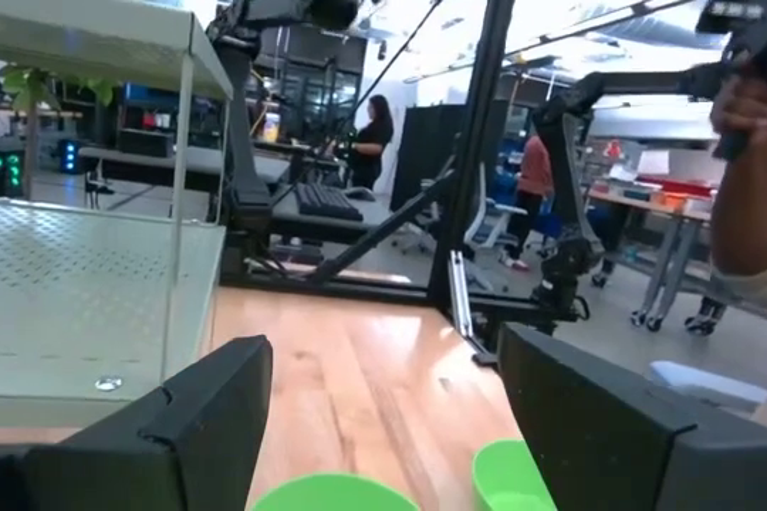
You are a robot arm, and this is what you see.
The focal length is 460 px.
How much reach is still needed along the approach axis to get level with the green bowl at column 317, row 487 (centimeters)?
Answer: 13.3 cm
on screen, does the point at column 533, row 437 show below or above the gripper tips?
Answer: below
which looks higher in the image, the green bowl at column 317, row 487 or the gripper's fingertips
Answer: the gripper's fingertips
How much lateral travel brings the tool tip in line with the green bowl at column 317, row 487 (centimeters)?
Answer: left 2.5 cm
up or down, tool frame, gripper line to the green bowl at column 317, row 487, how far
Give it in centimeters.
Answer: down 18.6 cm
